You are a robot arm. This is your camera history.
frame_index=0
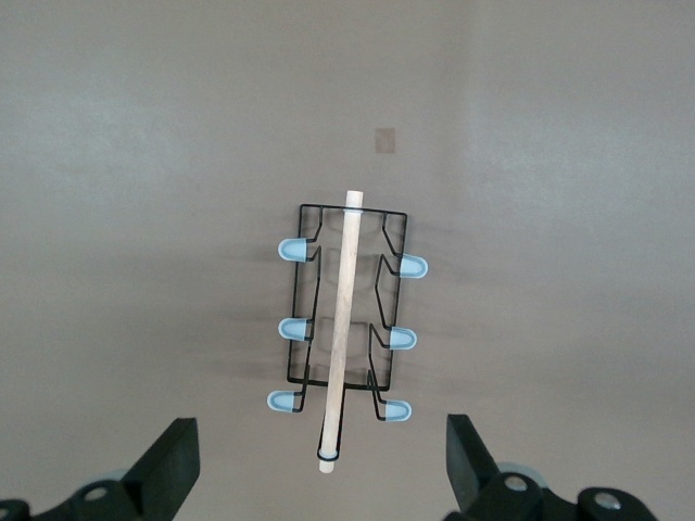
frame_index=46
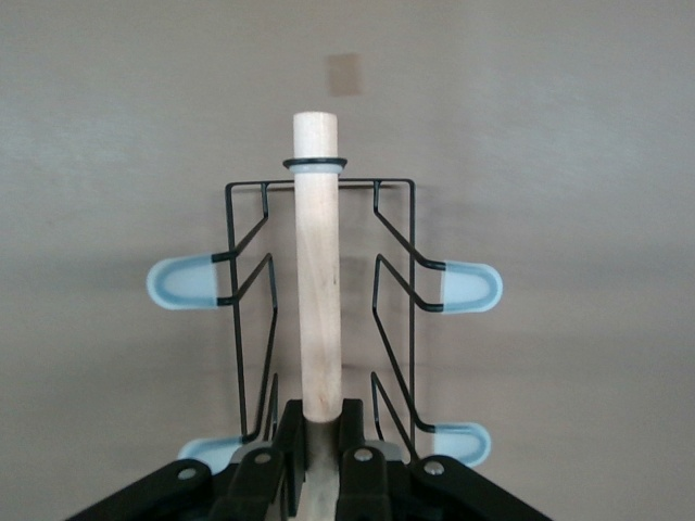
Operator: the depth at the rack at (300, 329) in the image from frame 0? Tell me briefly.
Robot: Roughly 38.4 centimeters from the viewpoint.
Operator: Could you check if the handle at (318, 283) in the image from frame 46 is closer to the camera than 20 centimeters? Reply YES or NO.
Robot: YES
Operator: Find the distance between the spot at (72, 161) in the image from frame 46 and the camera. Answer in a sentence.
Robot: The depth is 31.7 centimeters.
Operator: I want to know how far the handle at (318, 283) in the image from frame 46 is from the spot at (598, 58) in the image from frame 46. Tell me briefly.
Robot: Roughly 30.3 centimeters.
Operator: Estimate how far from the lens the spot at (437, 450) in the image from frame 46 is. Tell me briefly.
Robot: Somewhere near 19.0 centimeters.
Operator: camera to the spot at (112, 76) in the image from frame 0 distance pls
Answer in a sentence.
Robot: It's roughly 50.1 centimeters from the lens.
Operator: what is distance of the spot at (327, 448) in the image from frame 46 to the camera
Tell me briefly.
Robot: Around 14.4 centimeters.
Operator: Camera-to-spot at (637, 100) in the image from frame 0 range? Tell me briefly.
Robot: About 49.2 centimeters from the camera.
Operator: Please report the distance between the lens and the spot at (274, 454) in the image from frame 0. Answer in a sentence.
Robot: The camera is 56.0 centimeters from the spot at (274, 454) in the image from frame 0.
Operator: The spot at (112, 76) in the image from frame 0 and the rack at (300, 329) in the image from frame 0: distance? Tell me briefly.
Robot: Just about 39.1 centimeters.
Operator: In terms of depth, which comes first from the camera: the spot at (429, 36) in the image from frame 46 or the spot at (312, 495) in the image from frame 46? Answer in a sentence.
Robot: The spot at (312, 495) in the image from frame 46 sits closer.
